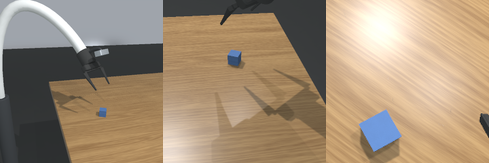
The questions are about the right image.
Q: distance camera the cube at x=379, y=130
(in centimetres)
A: 24.9 cm
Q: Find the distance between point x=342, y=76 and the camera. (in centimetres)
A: 29.3 cm
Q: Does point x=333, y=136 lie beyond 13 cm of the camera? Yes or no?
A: Yes
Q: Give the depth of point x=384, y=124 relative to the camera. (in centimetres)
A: 25.1 cm
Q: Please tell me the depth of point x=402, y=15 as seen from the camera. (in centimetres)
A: 32.6 cm
